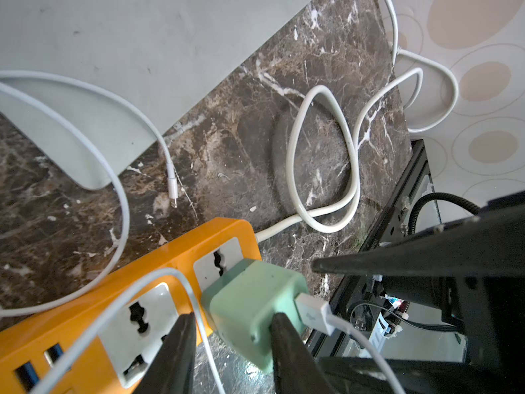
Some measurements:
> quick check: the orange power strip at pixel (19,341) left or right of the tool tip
left
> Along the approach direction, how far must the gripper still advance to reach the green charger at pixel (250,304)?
0.008 metres
